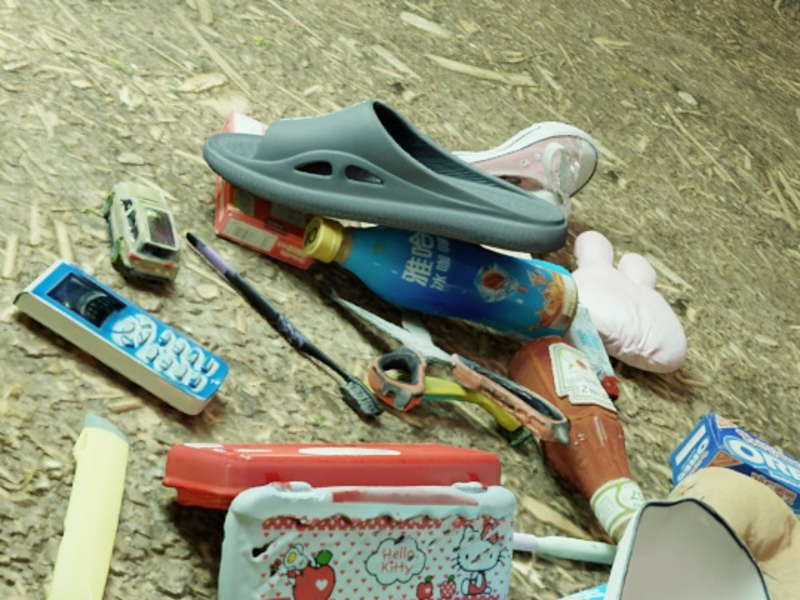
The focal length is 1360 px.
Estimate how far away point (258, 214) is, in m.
1.020
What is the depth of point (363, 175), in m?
0.935
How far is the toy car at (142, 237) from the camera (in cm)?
89.5
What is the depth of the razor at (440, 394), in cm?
94.0
